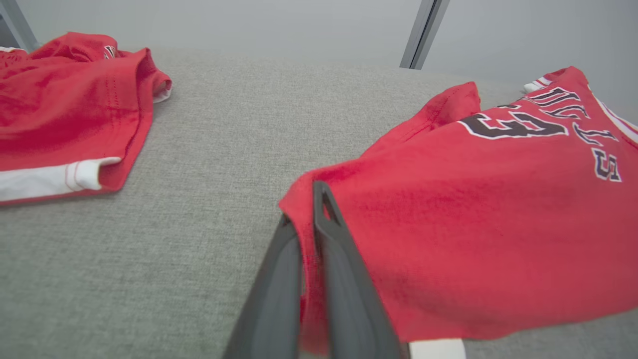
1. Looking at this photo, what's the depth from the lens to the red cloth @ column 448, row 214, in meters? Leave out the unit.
0.124
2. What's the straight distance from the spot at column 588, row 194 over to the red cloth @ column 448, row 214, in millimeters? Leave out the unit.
102
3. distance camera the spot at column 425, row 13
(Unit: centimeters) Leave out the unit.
56.0
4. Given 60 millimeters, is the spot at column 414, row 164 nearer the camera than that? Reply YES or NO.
NO
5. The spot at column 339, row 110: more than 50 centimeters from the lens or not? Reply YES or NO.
NO
